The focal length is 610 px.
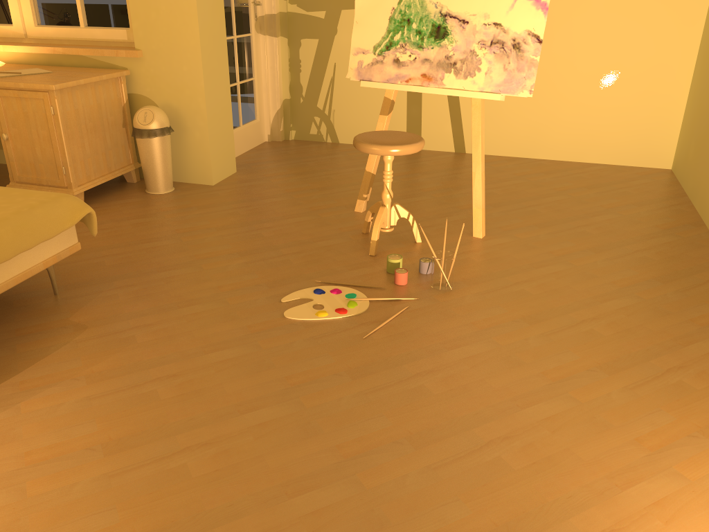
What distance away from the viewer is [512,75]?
2.98m

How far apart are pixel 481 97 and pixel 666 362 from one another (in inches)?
60.6

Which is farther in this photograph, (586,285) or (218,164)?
(218,164)

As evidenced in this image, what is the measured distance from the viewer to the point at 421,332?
7.82ft

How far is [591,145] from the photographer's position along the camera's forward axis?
4621mm

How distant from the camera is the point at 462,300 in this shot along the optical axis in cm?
262

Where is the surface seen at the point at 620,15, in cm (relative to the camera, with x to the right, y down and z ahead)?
(183, -172, 423)

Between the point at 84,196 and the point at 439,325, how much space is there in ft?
8.44

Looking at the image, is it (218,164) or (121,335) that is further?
(218,164)

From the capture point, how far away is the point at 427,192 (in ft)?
13.1

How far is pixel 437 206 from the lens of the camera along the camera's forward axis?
3738 millimetres

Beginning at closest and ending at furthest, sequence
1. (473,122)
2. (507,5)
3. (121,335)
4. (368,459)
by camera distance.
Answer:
(368,459)
(121,335)
(507,5)
(473,122)

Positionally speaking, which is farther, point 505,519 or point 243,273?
point 243,273

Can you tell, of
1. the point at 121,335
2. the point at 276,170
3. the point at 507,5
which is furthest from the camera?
the point at 276,170

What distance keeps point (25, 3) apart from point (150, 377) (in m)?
3.27

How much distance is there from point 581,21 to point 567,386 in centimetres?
321

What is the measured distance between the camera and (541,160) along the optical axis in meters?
4.73

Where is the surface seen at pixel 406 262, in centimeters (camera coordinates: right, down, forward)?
(25, -2, 297)

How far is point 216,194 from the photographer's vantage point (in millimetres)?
3915

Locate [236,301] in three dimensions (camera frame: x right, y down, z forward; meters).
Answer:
(-0.50, 0.15, 2.60)

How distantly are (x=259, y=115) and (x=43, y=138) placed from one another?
1.93 meters

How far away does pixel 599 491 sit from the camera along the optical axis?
164 centimetres

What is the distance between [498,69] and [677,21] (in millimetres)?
1991
